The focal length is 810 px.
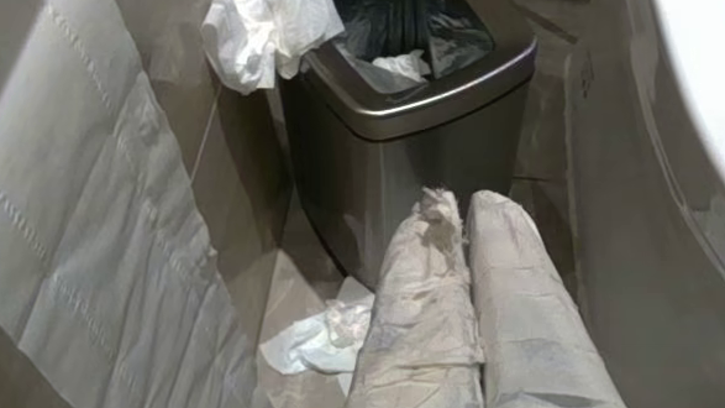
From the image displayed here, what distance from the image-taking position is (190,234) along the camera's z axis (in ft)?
1.036

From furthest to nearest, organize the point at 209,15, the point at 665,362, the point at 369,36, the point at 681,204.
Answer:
the point at 369,36, the point at 665,362, the point at 209,15, the point at 681,204

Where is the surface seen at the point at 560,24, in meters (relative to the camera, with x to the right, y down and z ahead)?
(0.281, -0.255, 1.154)

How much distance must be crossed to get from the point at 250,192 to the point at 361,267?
0.136 m

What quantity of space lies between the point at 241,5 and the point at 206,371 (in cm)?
38.6

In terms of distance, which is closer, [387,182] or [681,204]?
[681,204]

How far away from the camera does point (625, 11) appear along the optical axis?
54.6 centimetres

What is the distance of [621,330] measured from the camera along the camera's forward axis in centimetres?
77.5

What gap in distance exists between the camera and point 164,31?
551 millimetres

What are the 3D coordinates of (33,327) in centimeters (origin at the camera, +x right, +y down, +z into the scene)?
(-8.6, 3.2, 21.0)

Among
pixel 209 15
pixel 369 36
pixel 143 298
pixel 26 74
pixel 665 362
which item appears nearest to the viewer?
pixel 26 74

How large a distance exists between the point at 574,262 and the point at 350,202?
31.4 cm

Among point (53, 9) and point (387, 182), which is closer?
point (53, 9)

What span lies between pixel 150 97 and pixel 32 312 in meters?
0.086

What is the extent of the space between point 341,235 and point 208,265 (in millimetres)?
453

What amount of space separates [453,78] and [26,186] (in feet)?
1.530

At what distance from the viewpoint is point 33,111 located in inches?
8.20

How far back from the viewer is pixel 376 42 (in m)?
0.808

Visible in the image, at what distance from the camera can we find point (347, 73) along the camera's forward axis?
0.645 metres

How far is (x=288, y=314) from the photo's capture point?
2.807ft

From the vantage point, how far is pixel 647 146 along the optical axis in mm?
496

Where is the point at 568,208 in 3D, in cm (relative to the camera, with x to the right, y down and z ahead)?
(24.5, 0.5, 95.1)
